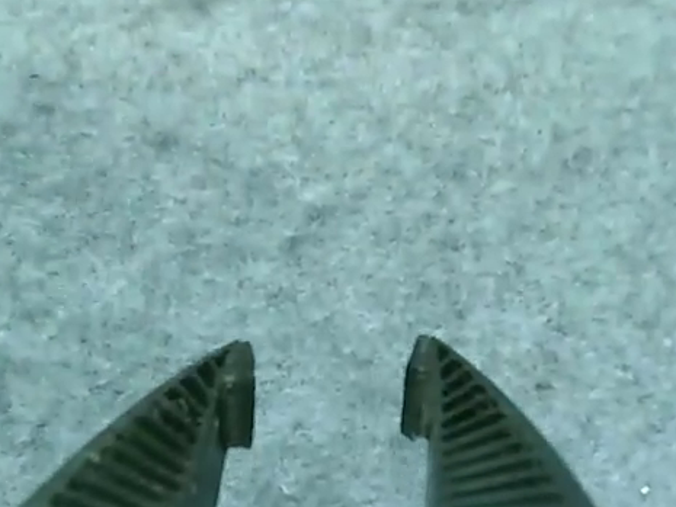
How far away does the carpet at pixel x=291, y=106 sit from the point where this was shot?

6.0 inches, roughly.

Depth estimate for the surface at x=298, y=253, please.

Close to 6.0 inches.

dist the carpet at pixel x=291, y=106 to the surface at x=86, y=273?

Straight line: 2.4 inches.

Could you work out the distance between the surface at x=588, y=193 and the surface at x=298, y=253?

2.8 inches

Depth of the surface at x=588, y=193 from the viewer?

I'd say 6.3 inches.

